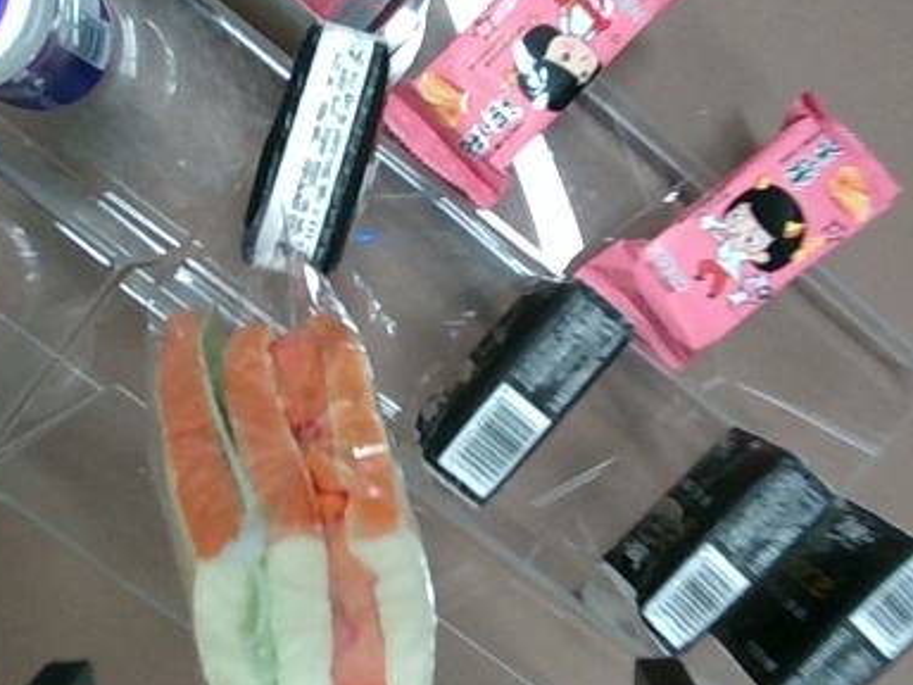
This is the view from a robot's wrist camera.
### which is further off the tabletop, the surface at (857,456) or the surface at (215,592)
the surface at (215,592)

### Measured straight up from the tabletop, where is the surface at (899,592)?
roughly 145 mm

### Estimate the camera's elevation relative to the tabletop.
roughly 416 mm

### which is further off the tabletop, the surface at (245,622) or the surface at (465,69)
the surface at (245,622)

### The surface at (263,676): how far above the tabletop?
roughly 232 mm

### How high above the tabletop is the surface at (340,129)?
roughly 142 mm

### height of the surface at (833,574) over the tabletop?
roughly 127 mm

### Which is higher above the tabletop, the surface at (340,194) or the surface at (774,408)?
the surface at (340,194)

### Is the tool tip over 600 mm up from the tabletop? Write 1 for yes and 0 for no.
0

